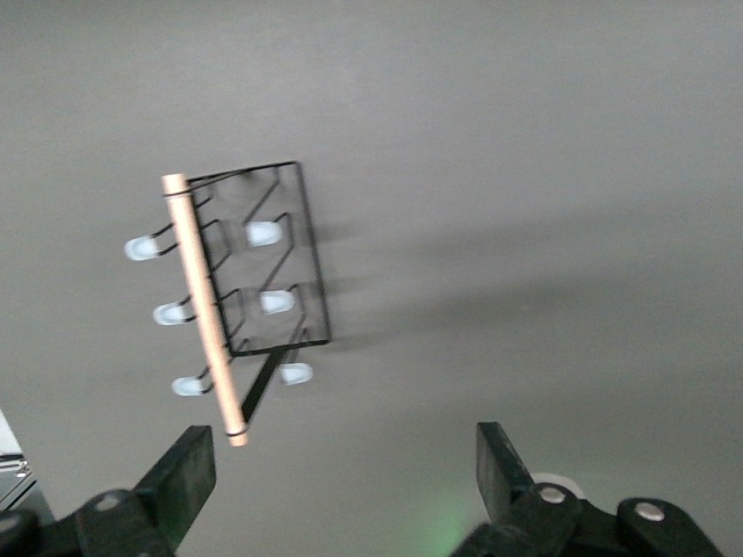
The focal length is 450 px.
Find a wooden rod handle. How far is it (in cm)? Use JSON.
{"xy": [174, 185], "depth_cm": 34.8}
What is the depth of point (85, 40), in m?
0.474
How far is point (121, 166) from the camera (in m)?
0.513
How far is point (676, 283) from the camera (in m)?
0.538
